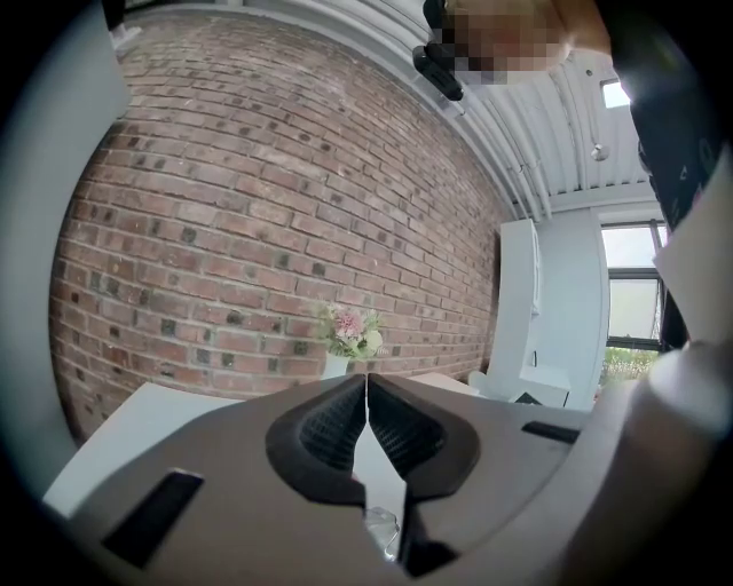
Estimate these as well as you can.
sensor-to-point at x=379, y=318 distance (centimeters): 63.5
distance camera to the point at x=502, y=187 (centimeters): 156.7
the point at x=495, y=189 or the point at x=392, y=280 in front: point at x=392, y=280
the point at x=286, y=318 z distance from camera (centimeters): 46.3
